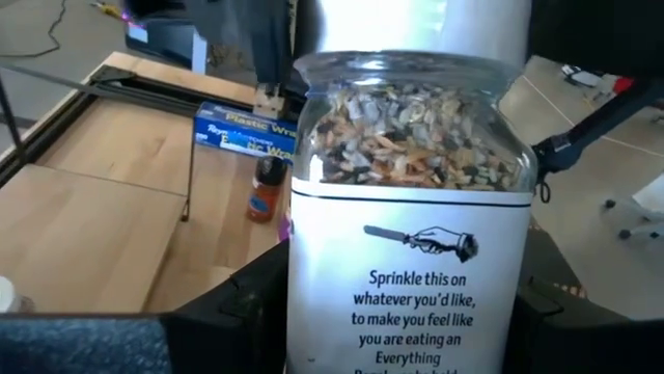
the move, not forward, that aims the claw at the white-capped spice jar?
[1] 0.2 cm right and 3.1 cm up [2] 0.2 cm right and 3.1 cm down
1
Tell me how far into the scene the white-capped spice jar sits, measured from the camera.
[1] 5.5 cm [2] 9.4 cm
1
